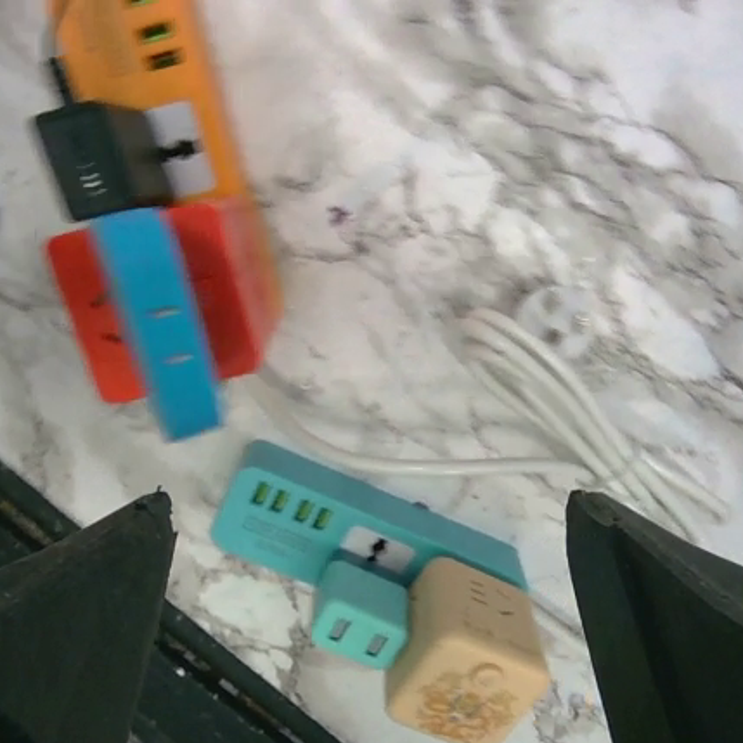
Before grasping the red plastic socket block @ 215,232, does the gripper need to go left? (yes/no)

yes

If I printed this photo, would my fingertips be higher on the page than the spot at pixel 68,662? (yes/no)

Yes.

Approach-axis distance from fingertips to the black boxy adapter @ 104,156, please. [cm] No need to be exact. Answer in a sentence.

Looking down the gripper's axis, the fingertips are behind the black boxy adapter @ 104,156 by 13 centimetres.

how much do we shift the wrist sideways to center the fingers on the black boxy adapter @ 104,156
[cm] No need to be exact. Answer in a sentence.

Measured sideways from the fingers, the position of the black boxy adapter @ 104,156 is 9 centimetres left.

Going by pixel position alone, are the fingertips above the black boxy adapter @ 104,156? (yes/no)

No.

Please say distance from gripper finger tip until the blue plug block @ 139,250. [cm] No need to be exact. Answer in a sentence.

From the end effector fingertips to the blue plug block @ 139,250 it is 9 centimetres.

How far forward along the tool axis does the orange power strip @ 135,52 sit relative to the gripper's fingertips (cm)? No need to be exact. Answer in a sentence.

The forward distance from the fingertips along the gripper's pointing direction to the orange power strip @ 135,52 is 19 centimetres.

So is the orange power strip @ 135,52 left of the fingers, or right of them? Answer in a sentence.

The side of the gripper that the orange power strip @ 135,52 is on is the left.

